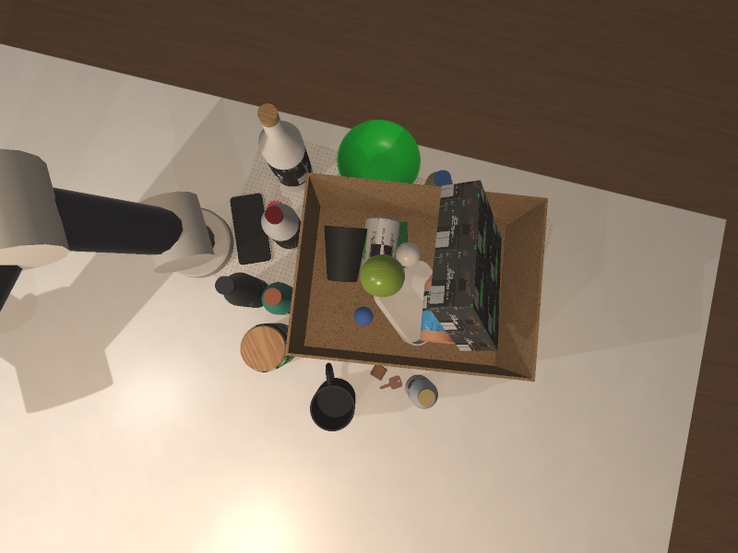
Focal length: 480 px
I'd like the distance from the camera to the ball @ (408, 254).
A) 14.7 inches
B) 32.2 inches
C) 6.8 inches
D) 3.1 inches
B
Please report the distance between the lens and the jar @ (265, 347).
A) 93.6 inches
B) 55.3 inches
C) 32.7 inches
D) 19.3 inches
C
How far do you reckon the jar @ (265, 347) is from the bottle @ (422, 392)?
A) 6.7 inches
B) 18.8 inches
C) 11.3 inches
C
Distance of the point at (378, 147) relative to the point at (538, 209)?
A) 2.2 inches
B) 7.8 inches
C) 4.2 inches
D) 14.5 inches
D
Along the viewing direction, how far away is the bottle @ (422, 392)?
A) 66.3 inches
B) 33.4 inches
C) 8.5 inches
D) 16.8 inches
B
